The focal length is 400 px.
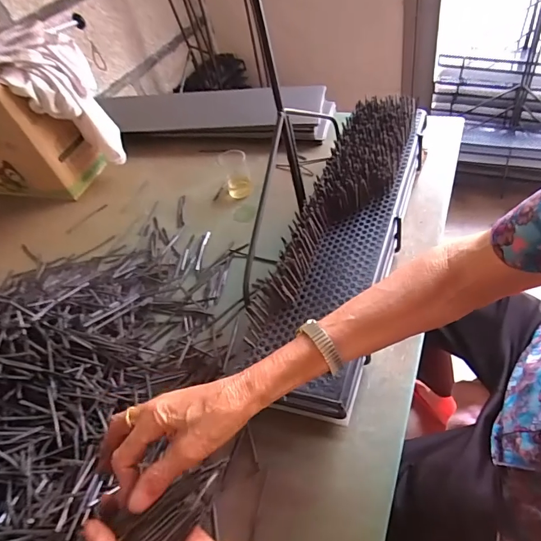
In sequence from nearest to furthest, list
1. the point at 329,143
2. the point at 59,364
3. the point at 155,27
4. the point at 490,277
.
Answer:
1. the point at 490,277
2. the point at 59,364
3. the point at 329,143
4. the point at 155,27

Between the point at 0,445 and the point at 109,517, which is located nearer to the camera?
the point at 109,517

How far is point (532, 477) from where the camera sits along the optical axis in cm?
34.9

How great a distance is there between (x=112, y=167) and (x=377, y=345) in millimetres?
798

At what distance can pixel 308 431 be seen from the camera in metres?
0.482

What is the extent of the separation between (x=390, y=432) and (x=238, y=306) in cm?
30.0

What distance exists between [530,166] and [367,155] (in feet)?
3.817

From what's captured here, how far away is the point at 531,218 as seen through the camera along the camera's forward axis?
28.5cm

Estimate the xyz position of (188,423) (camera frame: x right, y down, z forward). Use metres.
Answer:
(-0.066, 0.128, 0.343)

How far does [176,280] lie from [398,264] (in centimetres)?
37.4

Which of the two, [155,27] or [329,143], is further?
[155,27]

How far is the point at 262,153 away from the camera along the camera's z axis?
3.073 feet

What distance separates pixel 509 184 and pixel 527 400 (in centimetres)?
135.3

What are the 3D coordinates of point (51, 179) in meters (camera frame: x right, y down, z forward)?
(-0.439, -0.184, 0.919)

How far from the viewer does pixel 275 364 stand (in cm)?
36.4

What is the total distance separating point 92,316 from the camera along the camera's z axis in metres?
0.624

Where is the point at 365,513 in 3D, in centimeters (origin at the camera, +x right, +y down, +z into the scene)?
(10.4, 26.5, 41.1)

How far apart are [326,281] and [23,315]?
43.6cm

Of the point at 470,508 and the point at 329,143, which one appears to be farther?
the point at 329,143

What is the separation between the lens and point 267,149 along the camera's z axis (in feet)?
3.052

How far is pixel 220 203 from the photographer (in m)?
0.854

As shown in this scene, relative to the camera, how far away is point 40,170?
909 millimetres

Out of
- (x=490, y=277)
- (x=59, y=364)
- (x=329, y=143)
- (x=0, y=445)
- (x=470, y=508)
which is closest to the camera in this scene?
(x=490, y=277)
